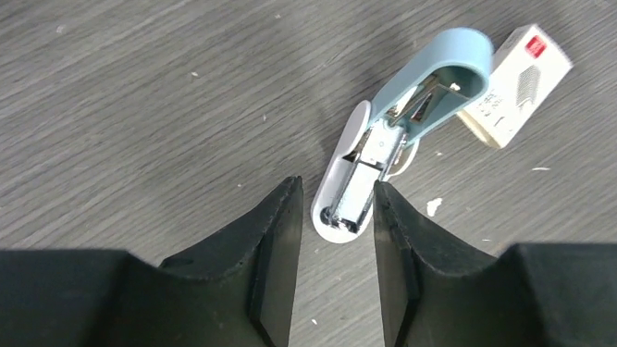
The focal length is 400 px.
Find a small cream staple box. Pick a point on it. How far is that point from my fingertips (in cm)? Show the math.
Where the fingertips would meet: at (336, 189), depth ≈ 14.9 cm
Small cream staple box: at (532, 64), depth ≈ 18.9 cm
Forward = object depth - fingertip depth = 18.9 - 14.9 = 4.0 cm
Right of the fingertips ≈ 9.2 cm
Down from the fingertips ≈ -5.4 cm
Distance = sqrt(forward^2 + right^2 + down^2) = sqrt(4.0^2 + 9.2^2 + (-5.4)^2) = 11.4 cm
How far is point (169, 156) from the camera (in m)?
0.174
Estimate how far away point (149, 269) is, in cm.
4.0
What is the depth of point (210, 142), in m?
0.177
